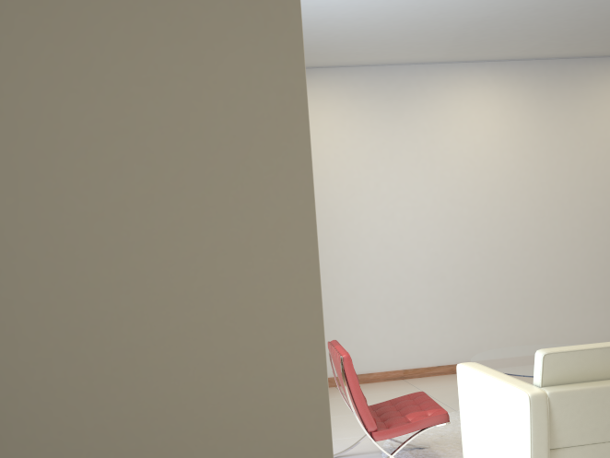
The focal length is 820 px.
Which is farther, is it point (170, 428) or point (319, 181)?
point (319, 181)

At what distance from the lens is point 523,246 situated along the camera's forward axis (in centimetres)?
851

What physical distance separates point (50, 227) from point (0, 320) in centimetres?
26

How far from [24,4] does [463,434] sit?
369cm

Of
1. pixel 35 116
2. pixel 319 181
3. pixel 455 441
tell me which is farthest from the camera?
pixel 319 181

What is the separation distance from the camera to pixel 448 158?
837 cm

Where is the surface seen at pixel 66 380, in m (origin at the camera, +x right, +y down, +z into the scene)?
(-0.60, 0.38, 2.08)

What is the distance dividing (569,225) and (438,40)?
8.67 ft

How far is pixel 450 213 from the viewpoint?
27.5ft

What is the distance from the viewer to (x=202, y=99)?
214 cm

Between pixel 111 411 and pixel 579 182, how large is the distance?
7420 millimetres

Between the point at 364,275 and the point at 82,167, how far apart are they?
6.26 metres

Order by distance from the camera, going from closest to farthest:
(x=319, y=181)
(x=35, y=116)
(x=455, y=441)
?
(x=35, y=116) < (x=455, y=441) < (x=319, y=181)

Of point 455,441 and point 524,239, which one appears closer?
point 455,441

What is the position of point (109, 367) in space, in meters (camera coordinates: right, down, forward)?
(-0.50, 0.35, 2.09)

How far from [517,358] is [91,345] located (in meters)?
5.25

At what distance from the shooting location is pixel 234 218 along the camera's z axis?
215cm

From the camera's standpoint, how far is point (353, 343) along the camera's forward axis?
8.18 metres

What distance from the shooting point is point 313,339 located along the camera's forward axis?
2187 millimetres

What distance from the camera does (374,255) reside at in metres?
8.22

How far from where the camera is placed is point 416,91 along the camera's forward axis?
27.3 ft

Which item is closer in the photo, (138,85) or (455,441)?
(138,85)

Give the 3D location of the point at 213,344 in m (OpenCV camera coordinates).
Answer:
(-0.24, 0.30, 2.14)
